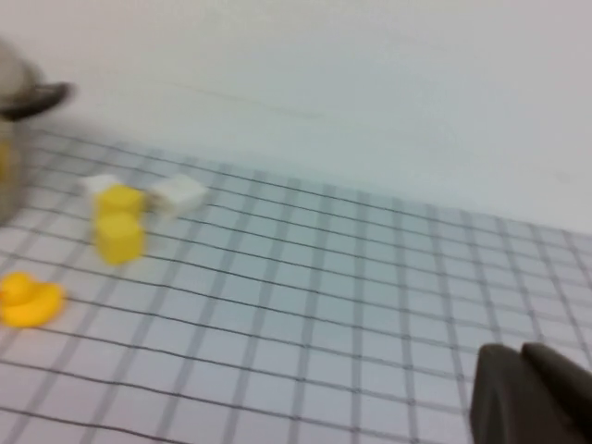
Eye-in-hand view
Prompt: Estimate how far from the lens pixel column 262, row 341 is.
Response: about 51.2 cm

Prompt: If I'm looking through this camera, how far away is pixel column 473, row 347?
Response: about 57.0 cm

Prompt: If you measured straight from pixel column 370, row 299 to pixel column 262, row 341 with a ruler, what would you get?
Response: about 14.2 cm

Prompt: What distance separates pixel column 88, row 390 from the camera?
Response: about 43.1 cm

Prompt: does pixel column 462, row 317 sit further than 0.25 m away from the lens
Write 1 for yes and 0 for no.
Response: 1

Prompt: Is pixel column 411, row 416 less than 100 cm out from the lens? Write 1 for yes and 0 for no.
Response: 1

